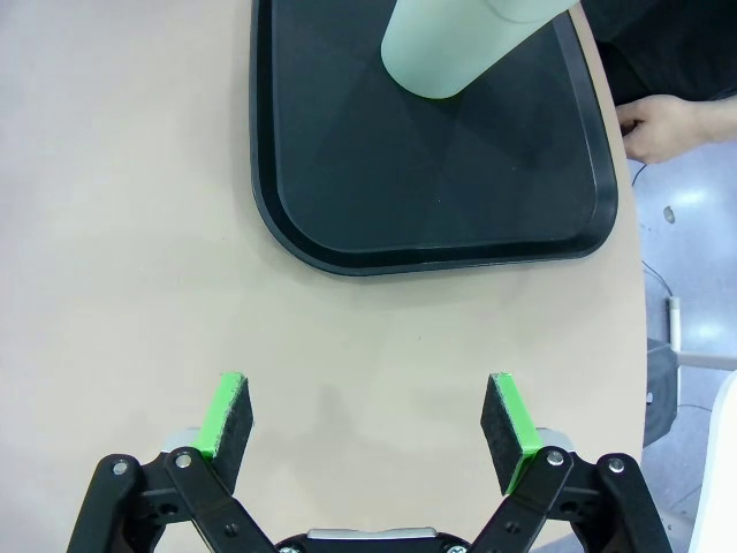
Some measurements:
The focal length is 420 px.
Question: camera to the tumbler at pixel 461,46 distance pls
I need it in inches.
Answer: 7.6 inches.

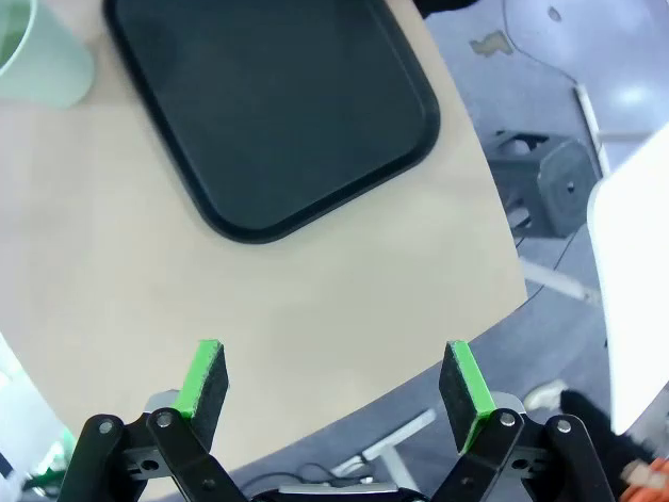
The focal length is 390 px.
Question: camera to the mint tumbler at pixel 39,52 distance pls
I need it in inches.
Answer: 7.4 inches.

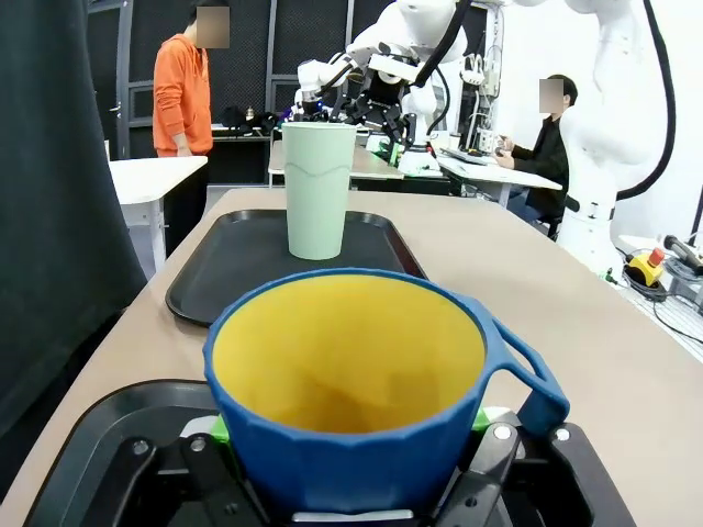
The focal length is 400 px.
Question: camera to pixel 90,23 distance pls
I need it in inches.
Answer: 138.1 inches.

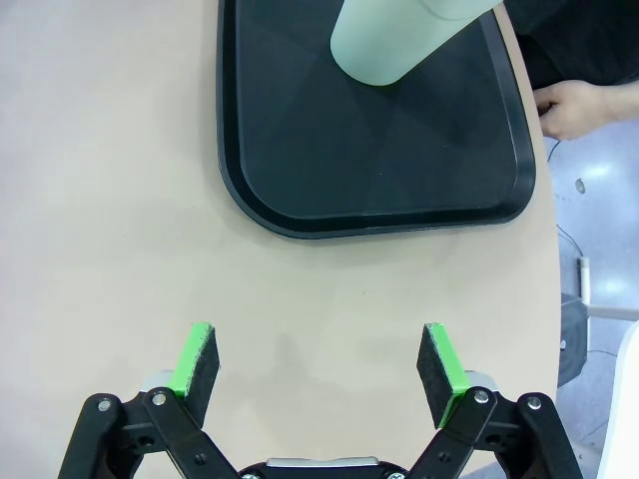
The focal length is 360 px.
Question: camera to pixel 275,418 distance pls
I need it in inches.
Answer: 9.5 inches.

